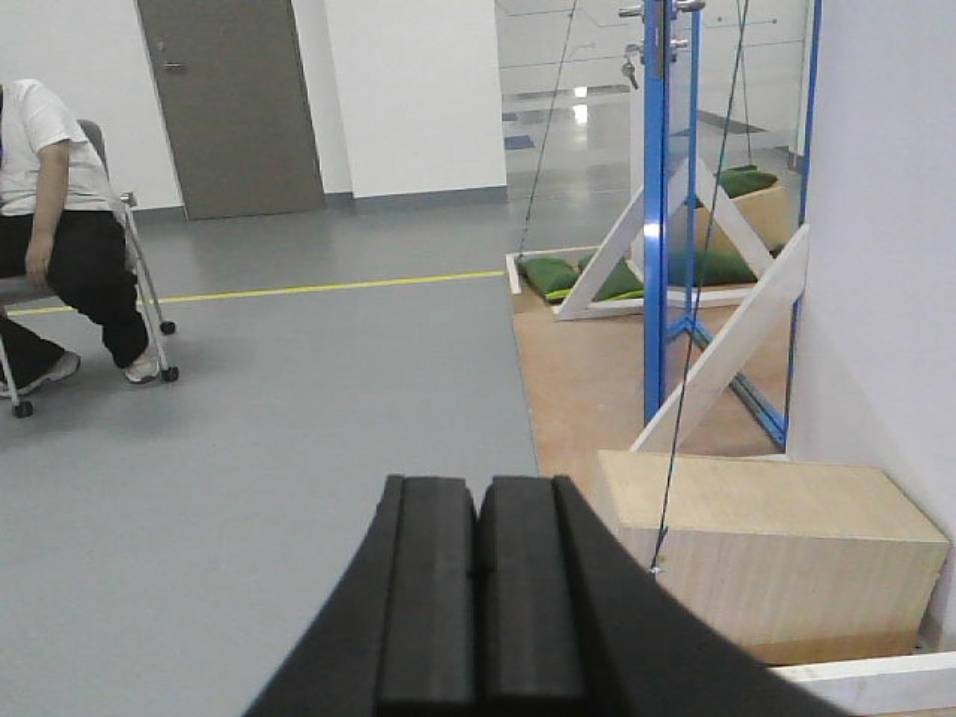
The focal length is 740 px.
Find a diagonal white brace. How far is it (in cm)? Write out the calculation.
Pixel: (725, 350)
Edge pixels: (715, 335), (747, 359)
Apparent size = sqrt((747 - 715)^2 + (359 - 335)^2) = 40 px
True size: about 8.9 cm
Distance = focal length * true size / apparent size = 740 * 8.9 / 40 = 164.7 cm
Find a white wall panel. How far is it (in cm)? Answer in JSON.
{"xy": [882, 226], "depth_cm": 122.6}
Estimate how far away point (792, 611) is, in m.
1.130
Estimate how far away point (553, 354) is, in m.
2.457
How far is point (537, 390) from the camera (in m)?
2.232
